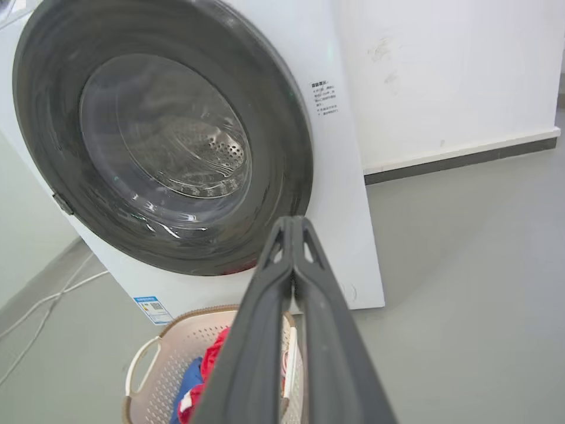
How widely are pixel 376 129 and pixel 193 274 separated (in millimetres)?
791

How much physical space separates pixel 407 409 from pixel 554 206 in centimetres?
68.5

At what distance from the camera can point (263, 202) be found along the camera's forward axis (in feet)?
1.538

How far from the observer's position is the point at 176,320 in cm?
61.8

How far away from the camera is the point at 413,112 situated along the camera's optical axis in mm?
970

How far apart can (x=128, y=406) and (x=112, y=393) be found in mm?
284

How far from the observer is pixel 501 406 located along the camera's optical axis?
452 mm

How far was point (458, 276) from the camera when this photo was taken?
68.0 centimetres

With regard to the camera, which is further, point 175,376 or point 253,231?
point 175,376

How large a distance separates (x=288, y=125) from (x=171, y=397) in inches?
22.76

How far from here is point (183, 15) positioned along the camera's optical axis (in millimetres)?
324

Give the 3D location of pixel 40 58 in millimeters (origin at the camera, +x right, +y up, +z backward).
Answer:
(-335, 213, -390)

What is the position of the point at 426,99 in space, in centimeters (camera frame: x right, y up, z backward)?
(47.7, 37.2, -94.2)

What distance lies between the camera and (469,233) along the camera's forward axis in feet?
2.545

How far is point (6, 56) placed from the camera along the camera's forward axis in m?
0.429

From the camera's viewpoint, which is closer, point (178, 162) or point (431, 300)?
point (178, 162)

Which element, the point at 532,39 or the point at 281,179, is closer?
the point at 281,179

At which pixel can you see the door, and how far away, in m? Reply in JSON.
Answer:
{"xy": [160, 135], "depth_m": 0.515}
